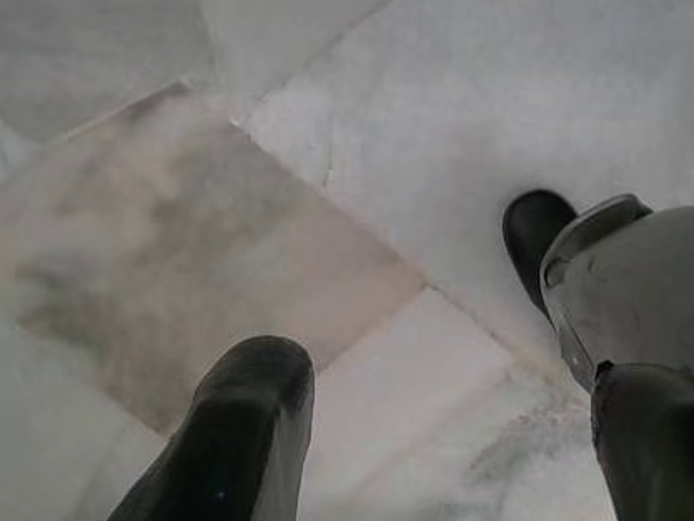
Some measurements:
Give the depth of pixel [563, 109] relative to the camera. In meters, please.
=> Pixel [563, 109] sits about 0.592 meters away.
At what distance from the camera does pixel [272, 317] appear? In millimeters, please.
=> Pixel [272, 317] sits about 672 millimeters away.
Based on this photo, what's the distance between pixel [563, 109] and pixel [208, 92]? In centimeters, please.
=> ~32.1 centimeters
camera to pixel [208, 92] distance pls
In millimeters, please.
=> It's roughly 644 millimeters from the lens.
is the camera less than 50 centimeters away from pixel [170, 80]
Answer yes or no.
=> no
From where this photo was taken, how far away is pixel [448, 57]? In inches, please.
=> 23.7 inches, roughly.
